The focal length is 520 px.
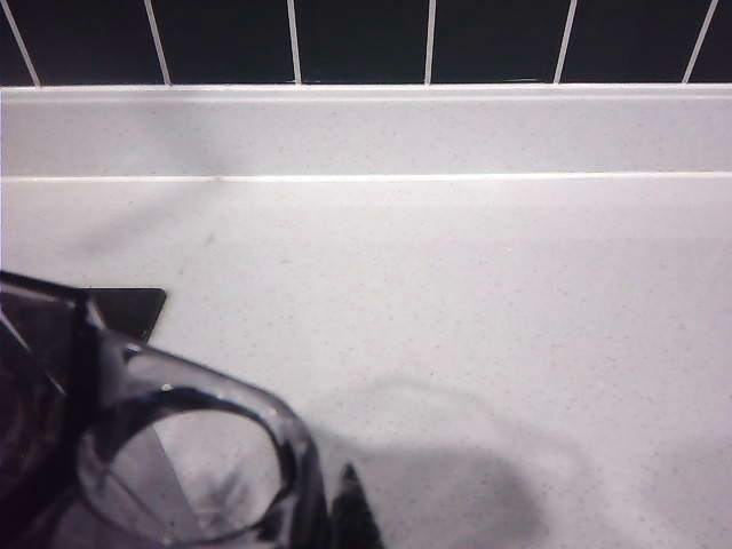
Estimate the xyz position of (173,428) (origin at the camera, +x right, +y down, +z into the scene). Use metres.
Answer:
(-0.052, 0.040, 0.135)

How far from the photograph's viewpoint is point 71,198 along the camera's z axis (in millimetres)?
318

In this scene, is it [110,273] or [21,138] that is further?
[21,138]

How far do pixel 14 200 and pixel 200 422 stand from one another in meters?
0.262

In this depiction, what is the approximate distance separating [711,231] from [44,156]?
1.308 feet

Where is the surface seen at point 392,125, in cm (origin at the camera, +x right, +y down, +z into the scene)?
(1.2, -8.9, 31.4)

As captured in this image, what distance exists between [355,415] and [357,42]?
0.687ft

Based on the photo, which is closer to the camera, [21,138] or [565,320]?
[565,320]

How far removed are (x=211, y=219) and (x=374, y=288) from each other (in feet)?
0.369

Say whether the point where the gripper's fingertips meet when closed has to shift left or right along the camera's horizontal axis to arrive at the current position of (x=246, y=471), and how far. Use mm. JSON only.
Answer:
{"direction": "left", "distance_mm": 22}

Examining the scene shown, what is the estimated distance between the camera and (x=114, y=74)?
1.004 feet

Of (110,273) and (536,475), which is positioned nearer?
(536,475)

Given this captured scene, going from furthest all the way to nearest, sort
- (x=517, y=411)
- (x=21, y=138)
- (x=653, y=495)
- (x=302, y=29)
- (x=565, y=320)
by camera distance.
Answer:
(x=21, y=138) > (x=302, y=29) > (x=565, y=320) > (x=517, y=411) > (x=653, y=495)

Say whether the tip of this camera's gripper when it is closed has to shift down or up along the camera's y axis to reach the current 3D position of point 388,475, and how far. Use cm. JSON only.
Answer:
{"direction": "down", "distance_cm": 3.4}

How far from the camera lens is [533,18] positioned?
290 millimetres

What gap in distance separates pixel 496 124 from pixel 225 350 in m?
0.205

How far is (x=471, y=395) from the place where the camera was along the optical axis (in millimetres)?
209

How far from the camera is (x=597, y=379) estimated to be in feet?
0.706

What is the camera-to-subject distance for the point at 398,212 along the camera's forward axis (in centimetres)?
30.8

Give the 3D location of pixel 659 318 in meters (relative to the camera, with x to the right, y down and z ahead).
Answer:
(0.132, 0.021, 0.241)

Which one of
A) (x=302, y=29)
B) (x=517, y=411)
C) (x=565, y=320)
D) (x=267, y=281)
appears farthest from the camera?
(x=302, y=29)

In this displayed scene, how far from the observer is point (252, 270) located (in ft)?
0.879

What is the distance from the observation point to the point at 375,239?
289mm

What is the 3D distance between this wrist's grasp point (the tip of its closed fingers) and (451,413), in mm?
115

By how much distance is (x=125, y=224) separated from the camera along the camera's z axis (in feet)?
0.979

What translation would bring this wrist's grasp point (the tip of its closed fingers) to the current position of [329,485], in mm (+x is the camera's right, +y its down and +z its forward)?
(-6, 36, 84)

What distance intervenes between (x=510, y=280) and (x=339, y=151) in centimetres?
13.6
